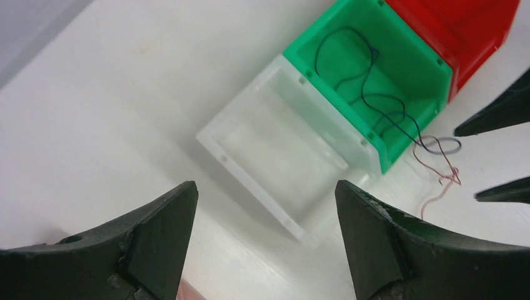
If the red bin located at (462,26) were pushed directly away from the centre of the photo, which way would it move in the image, left or right?
right
If this photo were placed immediately to the left of another photo, would the green tray located at (411,75) be closer to the join than to this photo's outer edge?
yes
